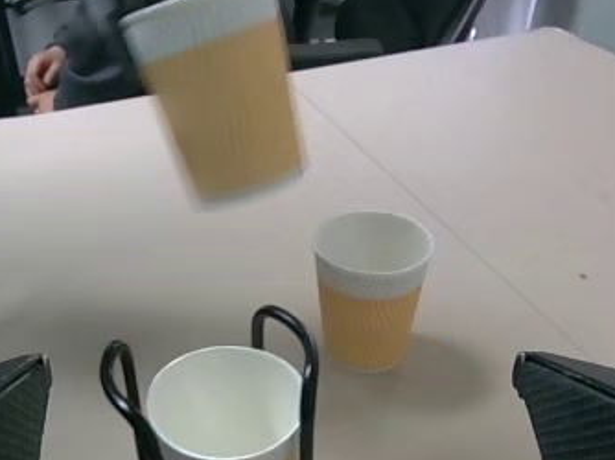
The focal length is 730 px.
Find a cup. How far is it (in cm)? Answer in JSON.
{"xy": [372, 256], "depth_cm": 46.3}
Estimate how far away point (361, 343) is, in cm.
44.9
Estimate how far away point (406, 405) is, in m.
0.438
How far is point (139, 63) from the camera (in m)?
0.315
